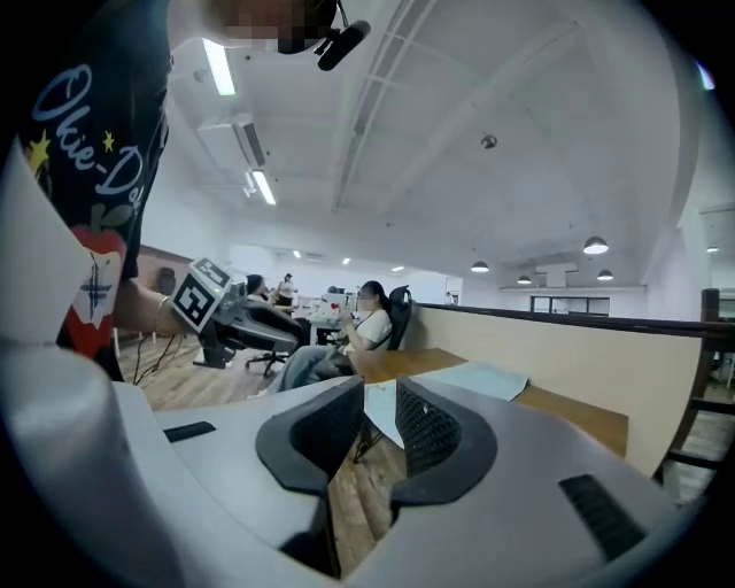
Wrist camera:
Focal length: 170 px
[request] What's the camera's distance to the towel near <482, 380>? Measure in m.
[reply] Depth: 0.55 m.
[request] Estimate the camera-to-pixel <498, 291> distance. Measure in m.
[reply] The depth is 5.23 m.
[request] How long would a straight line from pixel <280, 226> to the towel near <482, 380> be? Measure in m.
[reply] Best guess: 4.96 m.
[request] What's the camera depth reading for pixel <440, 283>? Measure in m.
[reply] The camera is 5.42 m from pixel <440, 283>.
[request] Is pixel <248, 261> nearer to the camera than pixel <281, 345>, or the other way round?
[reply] Pretty sure it's pixel <281, 345>.
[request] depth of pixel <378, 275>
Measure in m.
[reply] Pixel <378, 275> sits about 4.99 m away.
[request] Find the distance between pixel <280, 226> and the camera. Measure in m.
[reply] It's roughly 4.04 m from the lens.
